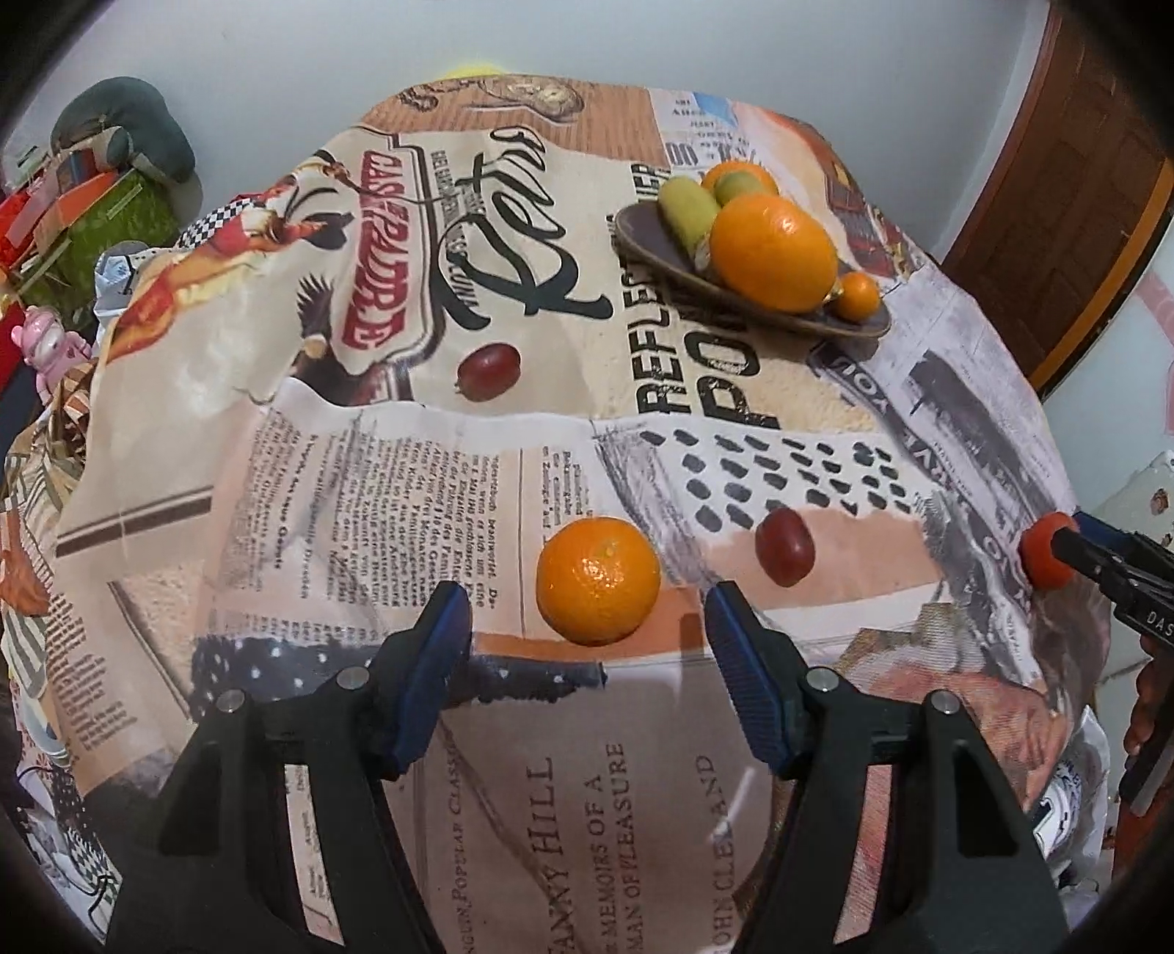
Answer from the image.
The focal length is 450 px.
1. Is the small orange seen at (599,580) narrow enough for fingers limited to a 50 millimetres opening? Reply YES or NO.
YES
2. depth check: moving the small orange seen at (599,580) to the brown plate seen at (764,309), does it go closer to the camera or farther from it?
farther
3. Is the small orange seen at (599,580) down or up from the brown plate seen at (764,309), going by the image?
down
